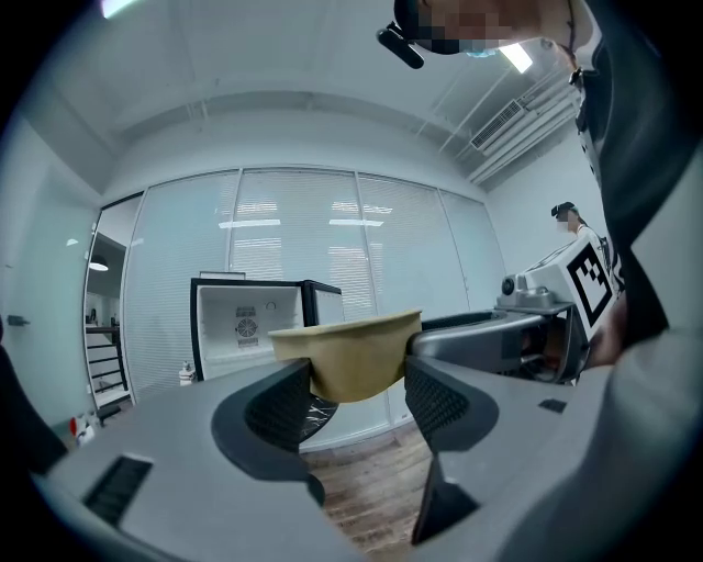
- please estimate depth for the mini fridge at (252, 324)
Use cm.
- 67 centimetres.
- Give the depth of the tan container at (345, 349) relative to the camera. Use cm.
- It's about 8 centimetres away.
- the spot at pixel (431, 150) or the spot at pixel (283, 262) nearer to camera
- The spot at pixel (283, 262) is closest.
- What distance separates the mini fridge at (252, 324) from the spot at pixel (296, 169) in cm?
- Roughly 141 centimetres.
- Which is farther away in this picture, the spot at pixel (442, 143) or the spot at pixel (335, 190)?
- The spot at pixel (442, 143) is further away.
